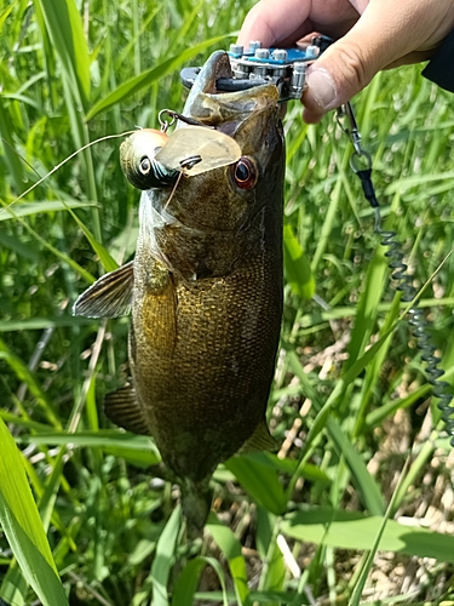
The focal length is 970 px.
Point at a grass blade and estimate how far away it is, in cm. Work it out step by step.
Location: (149, 76)
Opposite edges: (86, 116), (231, 34)
Size in pixels = sqrt((231 - 86)**2 + (116 - 34)**2) = 167 px
Real size ~ 14.0 cm
Distance = focal length * real size / size in pixels = 970 * 14.0 / 167 = 81.3 cm
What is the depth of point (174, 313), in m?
0.711
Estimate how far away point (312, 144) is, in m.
1.043
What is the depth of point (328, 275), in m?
1.059
